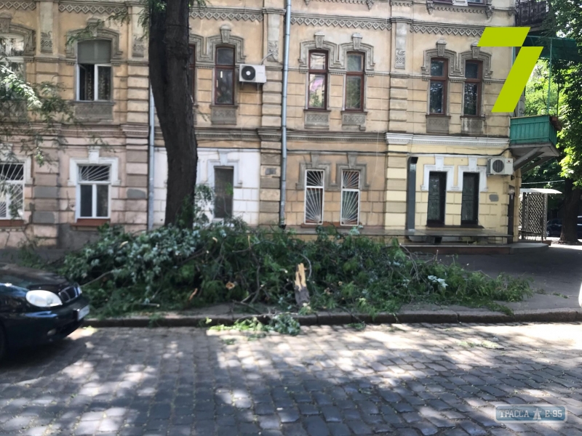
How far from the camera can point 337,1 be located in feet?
53.9

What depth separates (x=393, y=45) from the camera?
54.5 feet

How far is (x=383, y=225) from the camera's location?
16.9 meters

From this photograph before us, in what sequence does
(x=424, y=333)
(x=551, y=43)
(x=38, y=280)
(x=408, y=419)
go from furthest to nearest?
(x=551, y=43), (x=424, y=333), (x=38, y=280), (x=408, y=419)

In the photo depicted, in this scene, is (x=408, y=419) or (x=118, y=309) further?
(x=118, y=309)

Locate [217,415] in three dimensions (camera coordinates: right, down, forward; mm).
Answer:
(-650, 1737, 4359)

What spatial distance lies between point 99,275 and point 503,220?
1431cm

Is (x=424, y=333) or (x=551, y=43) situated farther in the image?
(x=551, y=43)

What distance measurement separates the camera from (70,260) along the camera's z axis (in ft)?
29.4

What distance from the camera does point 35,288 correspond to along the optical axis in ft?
19.0

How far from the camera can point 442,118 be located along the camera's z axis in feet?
56.3

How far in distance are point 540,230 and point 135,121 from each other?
1845cm

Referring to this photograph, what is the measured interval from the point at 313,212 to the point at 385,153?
125 inches

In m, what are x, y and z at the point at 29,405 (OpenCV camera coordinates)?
(-2.39, 1.71, 4.52)

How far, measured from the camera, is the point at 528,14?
59.5 ft

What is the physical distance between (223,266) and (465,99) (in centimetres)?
1245

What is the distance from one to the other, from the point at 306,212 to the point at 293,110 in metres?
3.42

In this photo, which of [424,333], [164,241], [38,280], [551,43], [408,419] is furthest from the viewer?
[551,43]

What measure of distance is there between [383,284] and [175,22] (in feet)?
19.5

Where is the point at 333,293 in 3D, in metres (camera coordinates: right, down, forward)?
(0.75, 1.33, 8.76)

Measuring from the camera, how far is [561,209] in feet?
118

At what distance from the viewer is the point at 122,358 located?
597 cm

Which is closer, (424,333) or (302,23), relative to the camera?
(424,333)
